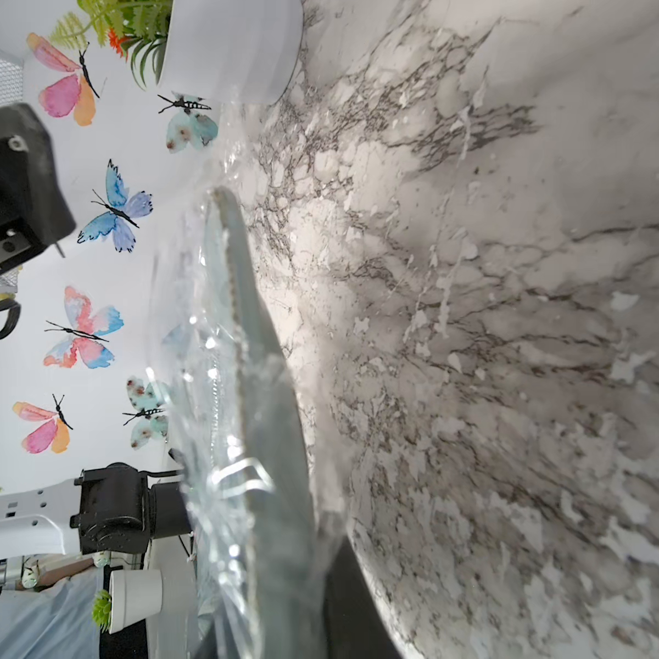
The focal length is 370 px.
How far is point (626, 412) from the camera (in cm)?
11.4
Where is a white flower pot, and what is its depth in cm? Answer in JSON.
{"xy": [232, 51], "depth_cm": 31.7}
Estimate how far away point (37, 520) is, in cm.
38.8
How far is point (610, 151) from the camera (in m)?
0.12
